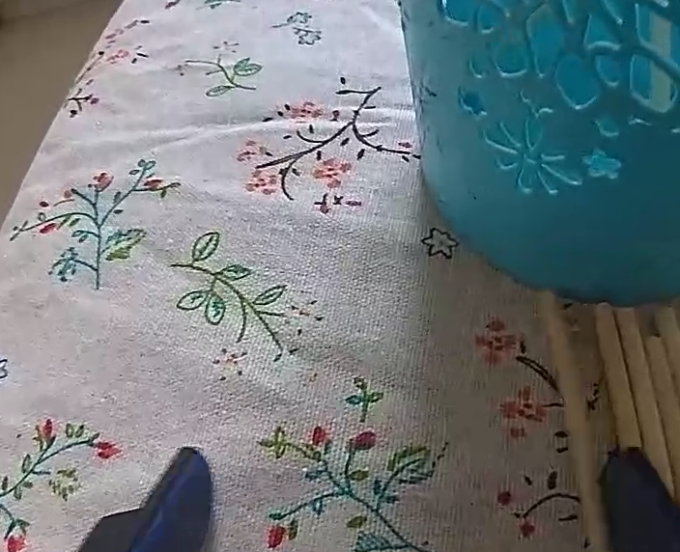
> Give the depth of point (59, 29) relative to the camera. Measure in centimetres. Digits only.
111.9
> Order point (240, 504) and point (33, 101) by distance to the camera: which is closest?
point (240, 504)
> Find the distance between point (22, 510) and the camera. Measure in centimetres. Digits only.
12.6
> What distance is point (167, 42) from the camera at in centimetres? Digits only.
22.2
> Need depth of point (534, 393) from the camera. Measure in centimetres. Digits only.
13.0
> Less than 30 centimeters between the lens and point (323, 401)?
yep
